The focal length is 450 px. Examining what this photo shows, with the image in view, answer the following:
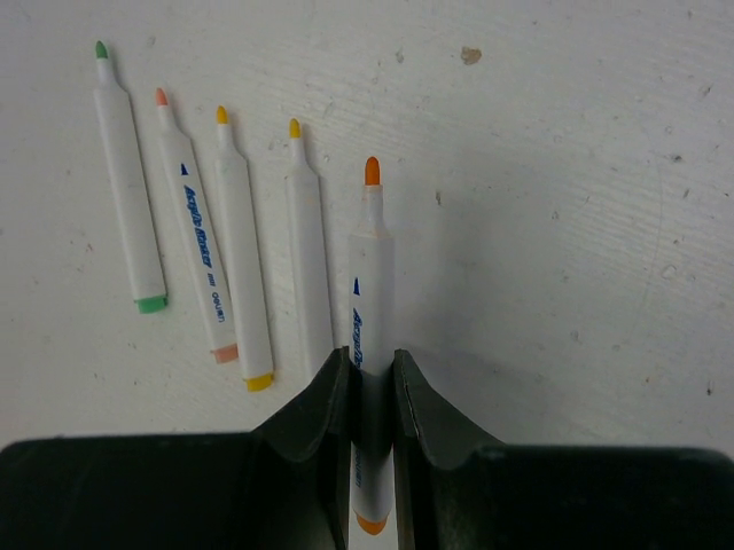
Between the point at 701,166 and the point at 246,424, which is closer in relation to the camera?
the point at 701,166

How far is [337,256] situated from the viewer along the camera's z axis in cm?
16.9

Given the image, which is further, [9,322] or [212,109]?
[9,322]

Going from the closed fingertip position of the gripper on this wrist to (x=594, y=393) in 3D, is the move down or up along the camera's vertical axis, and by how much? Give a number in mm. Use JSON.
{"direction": "down", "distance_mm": 20}

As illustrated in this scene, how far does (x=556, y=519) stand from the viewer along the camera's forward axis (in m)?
0.031

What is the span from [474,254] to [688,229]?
65 millimetres

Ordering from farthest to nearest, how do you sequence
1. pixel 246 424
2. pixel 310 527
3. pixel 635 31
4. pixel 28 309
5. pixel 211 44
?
pixel 28 309, pixel 246 424, pixel 211 44, pixel 635 31, pixel 310 527

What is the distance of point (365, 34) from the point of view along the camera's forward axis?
0.154m

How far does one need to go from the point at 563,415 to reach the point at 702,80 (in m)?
0.113

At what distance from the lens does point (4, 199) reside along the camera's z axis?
215 millimetres

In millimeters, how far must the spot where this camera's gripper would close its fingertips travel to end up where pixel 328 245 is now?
41

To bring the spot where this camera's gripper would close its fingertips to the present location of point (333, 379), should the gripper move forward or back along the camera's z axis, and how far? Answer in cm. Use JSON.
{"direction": "back", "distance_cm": 3.9}

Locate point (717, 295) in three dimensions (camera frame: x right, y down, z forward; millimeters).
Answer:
(105, 4, 137)

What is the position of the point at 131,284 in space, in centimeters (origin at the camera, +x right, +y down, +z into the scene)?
(-10.2, 0.1, 18.7)

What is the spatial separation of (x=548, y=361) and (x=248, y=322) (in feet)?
0.370

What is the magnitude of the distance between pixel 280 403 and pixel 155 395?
65 mm

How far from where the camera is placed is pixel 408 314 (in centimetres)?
16.7

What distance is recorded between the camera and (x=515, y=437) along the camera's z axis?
163mm

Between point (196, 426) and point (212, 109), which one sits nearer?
point (212, 109)

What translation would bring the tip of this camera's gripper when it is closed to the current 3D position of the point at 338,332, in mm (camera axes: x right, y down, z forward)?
(-13, 2, 26)

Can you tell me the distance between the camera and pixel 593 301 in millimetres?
148

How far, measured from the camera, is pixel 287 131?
0.551 ft

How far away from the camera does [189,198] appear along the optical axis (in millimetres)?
176

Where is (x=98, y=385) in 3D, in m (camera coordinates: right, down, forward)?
(-0.136, 0.050, 0.217)

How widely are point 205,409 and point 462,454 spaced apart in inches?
6.43

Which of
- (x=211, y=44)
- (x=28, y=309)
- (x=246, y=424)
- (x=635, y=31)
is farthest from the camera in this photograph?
(x=28, y=309)

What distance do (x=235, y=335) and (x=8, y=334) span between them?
0.463 ft
